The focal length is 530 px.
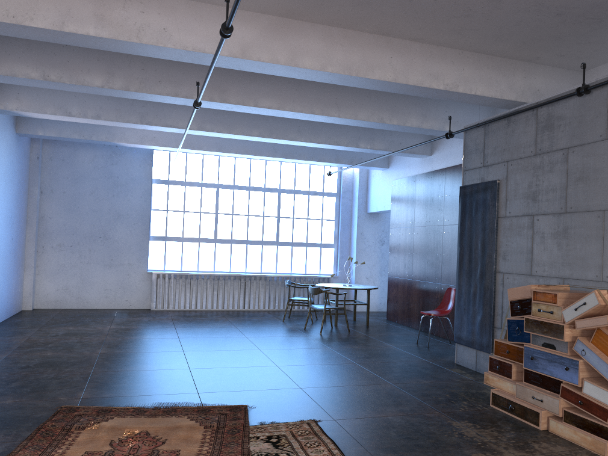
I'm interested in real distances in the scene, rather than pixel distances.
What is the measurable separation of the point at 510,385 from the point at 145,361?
4.41 m

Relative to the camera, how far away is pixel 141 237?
12315 mm

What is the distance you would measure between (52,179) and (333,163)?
6146 mm

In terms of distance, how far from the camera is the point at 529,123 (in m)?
6.22

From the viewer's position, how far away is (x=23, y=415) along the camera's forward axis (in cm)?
466

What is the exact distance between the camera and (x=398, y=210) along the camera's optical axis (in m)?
11.7

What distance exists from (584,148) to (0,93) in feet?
26.8

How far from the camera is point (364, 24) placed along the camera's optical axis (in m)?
5.75

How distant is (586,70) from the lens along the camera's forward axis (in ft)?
22.1

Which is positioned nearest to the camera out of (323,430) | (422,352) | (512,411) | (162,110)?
(323,430)

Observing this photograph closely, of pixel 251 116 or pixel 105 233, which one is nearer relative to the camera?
pixel 251 116

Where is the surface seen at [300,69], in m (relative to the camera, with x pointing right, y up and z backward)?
(-0.04, 1.71, -5.80)

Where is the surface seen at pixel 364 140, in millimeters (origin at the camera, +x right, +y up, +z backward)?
(1143, 1653, -10067)

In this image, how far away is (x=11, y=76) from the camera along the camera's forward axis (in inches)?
261

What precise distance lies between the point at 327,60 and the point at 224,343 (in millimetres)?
4645

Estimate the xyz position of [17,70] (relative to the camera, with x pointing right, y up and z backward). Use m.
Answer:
(-3.47, 1.90, -6.65)

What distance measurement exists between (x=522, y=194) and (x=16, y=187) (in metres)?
9.10

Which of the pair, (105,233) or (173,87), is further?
(105,233)

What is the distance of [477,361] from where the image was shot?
22.8 ft

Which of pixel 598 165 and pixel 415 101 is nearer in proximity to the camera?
pixel 598 165

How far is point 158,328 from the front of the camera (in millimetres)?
9625

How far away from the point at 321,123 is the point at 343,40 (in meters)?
3.95

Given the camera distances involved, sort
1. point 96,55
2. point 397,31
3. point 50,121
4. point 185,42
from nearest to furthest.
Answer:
point 185,42, point 397,31, point 96,55, point 50,121
